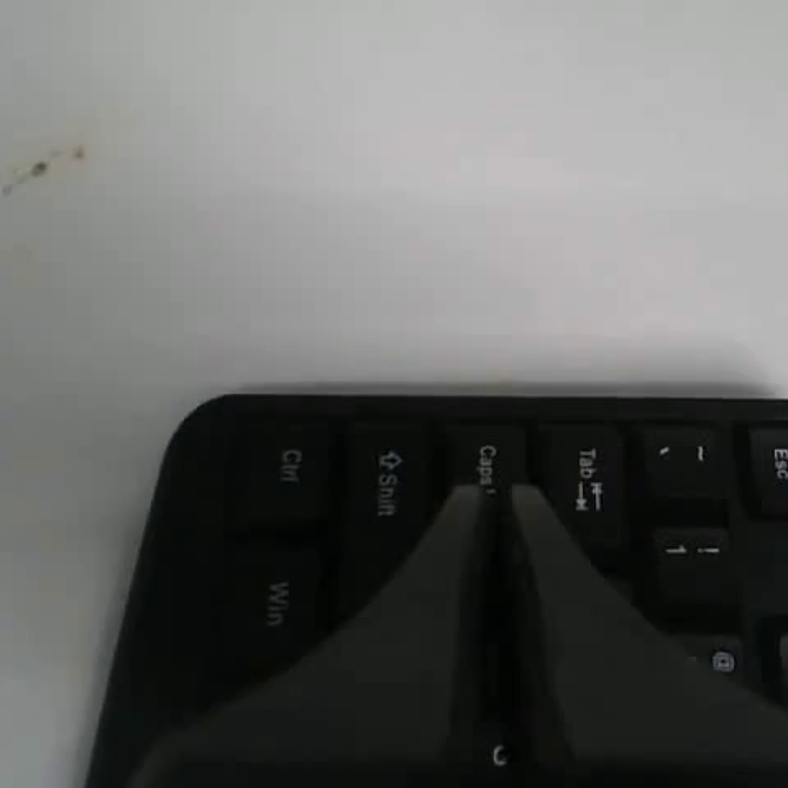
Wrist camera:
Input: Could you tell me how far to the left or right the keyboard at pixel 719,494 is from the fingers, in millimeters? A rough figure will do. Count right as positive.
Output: 43
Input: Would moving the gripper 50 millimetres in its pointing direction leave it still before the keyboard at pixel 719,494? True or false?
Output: False
